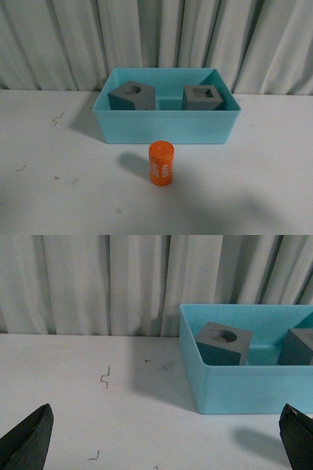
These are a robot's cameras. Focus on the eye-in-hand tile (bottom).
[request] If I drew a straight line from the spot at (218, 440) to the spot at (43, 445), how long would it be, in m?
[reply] 0.376
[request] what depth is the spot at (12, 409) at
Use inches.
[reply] 17.8
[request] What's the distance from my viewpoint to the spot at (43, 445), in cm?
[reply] 8.9
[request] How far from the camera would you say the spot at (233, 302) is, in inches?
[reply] 26.0
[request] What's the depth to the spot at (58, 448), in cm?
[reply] 39.3
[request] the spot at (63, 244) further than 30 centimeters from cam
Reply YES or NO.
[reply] YES
